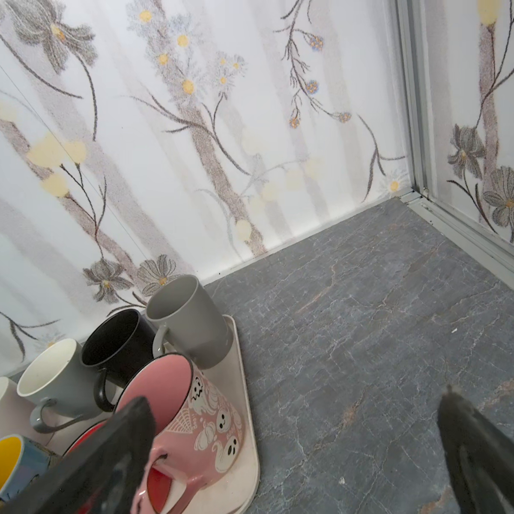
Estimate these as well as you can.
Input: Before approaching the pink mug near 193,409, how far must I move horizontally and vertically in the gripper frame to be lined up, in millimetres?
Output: It's 96 mm to the left and 166 mm down in the gripper's frame.
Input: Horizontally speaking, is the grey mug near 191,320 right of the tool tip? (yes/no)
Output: no
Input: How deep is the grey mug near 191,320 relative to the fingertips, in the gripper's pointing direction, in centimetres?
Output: Looks like 24.7 cm.
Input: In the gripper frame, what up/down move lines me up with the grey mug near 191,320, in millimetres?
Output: It's 167 mm down.
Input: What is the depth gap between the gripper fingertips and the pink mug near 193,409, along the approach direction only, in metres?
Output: I'd say 0.123 m.
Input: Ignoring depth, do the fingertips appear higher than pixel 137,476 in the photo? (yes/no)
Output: Yes.
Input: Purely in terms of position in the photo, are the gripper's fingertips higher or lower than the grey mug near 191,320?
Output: In the photo, the gripper's fingertips appear lower than the grey mug near 191,320.
